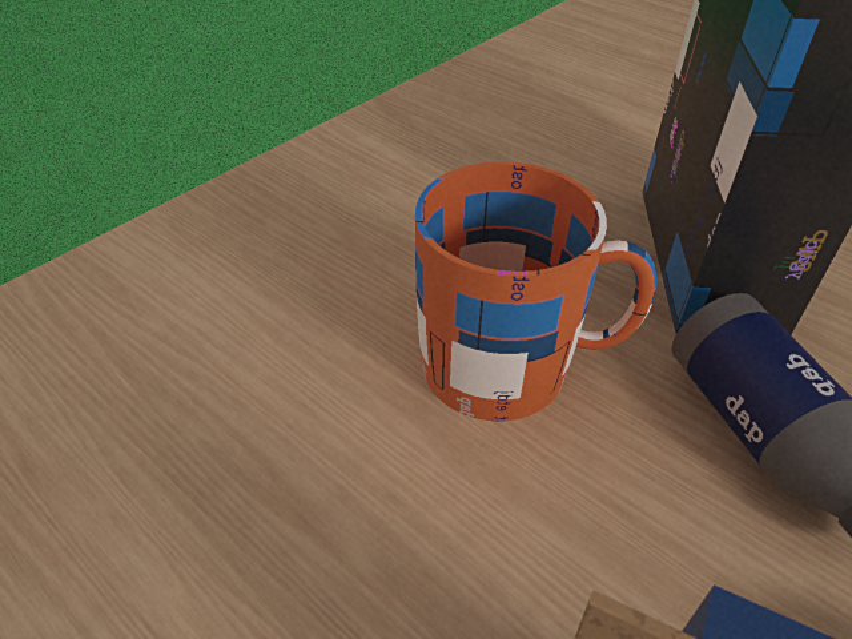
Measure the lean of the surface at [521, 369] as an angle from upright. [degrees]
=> Roughly 2 degrees
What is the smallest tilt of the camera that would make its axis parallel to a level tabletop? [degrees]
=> Roughly 45 degrees
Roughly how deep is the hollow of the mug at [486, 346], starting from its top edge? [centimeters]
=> Roughly 10.5 cm
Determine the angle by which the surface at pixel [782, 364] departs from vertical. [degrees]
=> Roughly 78 degrees
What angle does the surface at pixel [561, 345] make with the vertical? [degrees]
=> Roughly 2 degrees
